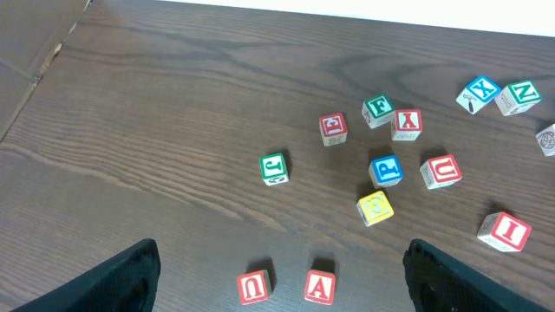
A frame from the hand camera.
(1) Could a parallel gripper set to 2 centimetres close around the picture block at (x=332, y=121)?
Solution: no
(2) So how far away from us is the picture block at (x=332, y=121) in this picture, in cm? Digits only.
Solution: 36.5
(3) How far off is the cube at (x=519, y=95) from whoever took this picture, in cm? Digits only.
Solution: 34.0
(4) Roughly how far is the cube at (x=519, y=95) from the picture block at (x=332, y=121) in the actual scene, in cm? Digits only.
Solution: 22.7
